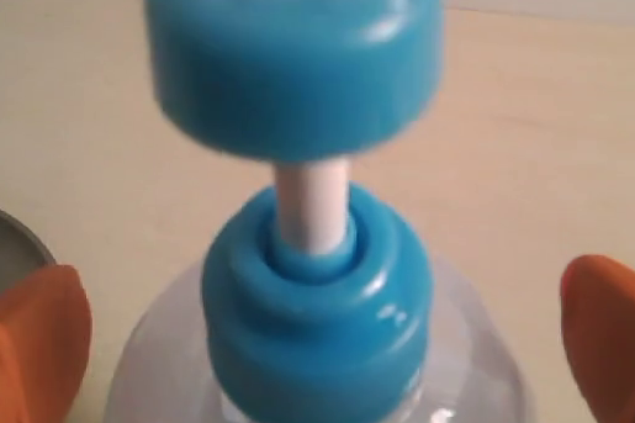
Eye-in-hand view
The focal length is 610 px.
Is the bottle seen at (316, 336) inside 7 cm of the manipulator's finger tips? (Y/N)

Y

